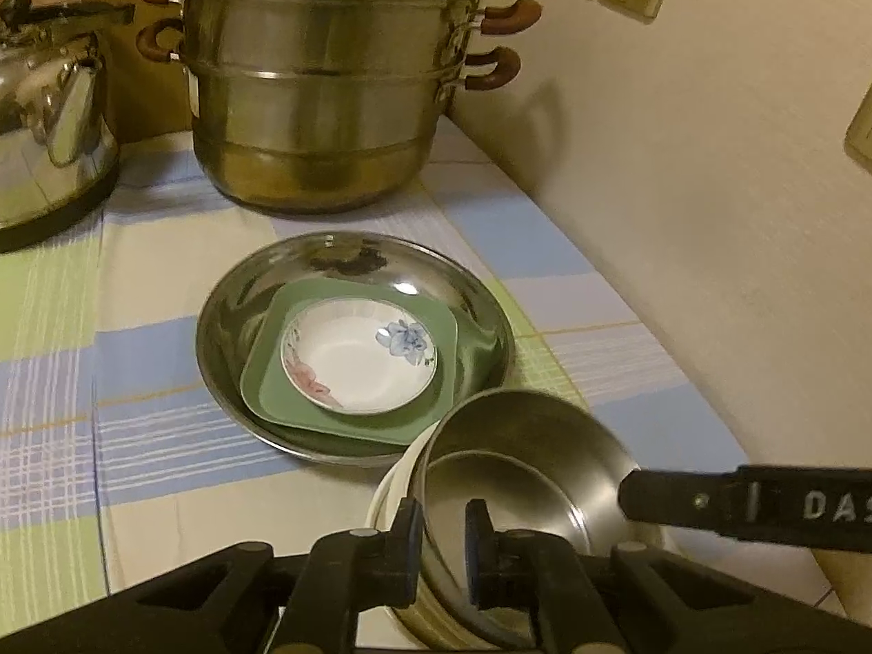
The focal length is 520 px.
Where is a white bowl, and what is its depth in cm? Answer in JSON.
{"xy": [352, 354], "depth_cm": 35.6}
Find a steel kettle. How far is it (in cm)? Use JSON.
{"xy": [54, 142], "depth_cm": 31.3}
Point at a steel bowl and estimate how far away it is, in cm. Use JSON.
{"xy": [229, 320], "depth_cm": 32.5}
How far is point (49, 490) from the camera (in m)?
0.245
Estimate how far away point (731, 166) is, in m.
0.348
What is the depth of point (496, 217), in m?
0.528
